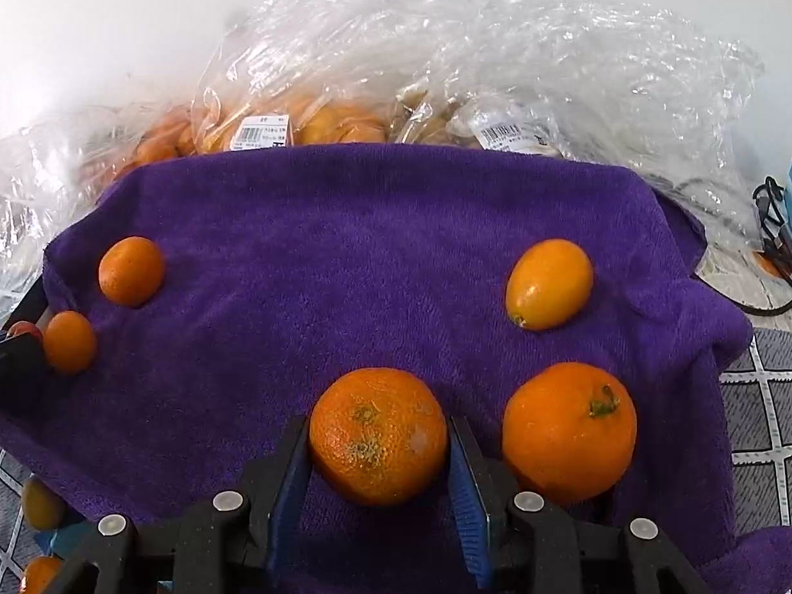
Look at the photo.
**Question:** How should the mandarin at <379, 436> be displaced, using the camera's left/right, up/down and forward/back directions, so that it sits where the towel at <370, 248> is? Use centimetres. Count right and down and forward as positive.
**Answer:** [-0.4, -6.6, 9.2]

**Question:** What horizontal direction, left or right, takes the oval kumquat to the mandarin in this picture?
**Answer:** left

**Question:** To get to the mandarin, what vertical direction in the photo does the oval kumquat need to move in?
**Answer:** down

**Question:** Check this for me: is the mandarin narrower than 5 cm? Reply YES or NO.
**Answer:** YES

